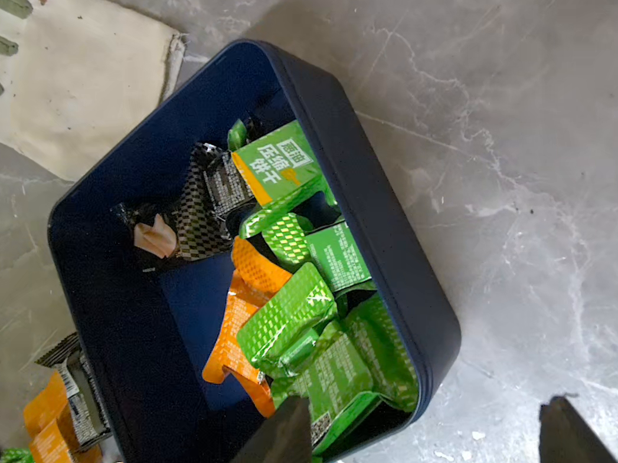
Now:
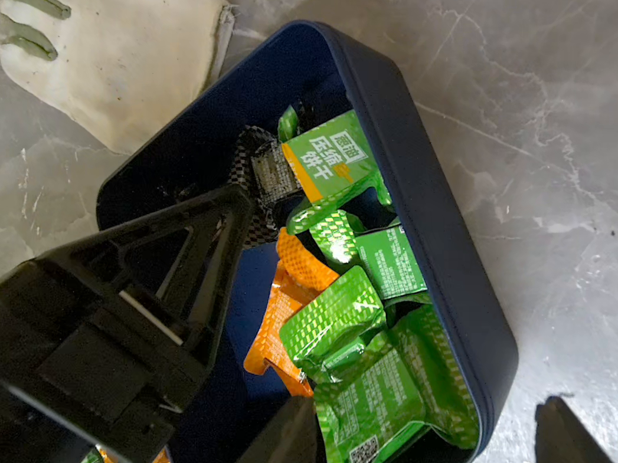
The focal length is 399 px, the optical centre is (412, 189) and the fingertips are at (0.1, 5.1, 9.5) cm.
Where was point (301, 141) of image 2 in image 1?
[249, 150]
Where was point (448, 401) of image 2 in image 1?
[395, 374]
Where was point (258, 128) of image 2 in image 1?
[210, 145]
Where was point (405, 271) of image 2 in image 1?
[353, 263]
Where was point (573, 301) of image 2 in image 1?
[504, 276]
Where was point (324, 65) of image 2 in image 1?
[269, 81]
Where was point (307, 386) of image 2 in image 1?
[266, 386]
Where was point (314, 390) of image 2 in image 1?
[272, 385]
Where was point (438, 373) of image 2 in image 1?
[386, 351]
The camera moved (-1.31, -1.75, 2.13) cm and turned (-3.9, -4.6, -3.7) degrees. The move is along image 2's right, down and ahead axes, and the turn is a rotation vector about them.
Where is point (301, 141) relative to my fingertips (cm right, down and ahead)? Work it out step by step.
In image 1: (249, 150)
Lens distortion: small
Corrected for the turn = (249, 150) rotated by (3.9, 4.6, 3.7) degrees = (288, 115)
Disparity in y = 115 - 141 = -26 px
Pixels from centre = 115 - 189 = -74 px
Depth = (focal length * move down - pixels from centre * move ahead) / disparity = (399 * (-1.75) - (-74) * 2.13) / (-26) = (-698.25 - (-157.62)) / (-26) = -540.63 / (-26) = 20.8 cm
Right of the camera = (x - centre x) * depth / focal length = (301 - 412) * 20.8 / 399 = -5.8 cm
Down from the camera = (y - centre y) * depth / focal length = (141 - 189) * 20.8 / 399 = -2.5 cm
Offset = (right, down, depth) - fingertips = (-5.8, -2.5, 20.8) - (0.1, 5.1, 9.5) = (-5.9, -7.6, 11.3) cm
Between the fingers? no
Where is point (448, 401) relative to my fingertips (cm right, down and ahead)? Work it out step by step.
In image 1: (395, 374)
Lens distortion: small
Corrected for the turn = (395, 374) rotated by (3.9, 4.6, 3.7) degrees = (416, 341)
Disparity in y = 341 - 401 = -60 px
Pixels from centre = 341 - 189 = 152 px
Depth = (focal length * move down - pixels from centre * move ahead) / disparity = (399 * (-1.75) - 152 * 2.13) / (-60) = (-698.25 - 323.76) / (-60) = -1022.01 / (-60) = 17.0 cm
Right of the camera ~ 1.5 cm
Down from the camera ~ 8.4 cm
Offset = (right, down, depth) - fingertips = (1.5, 8.4, 17.0) - (0.1, 5.1, 9.5) = (1.4, 3.3, 7.5) cm
Between the fingers? no
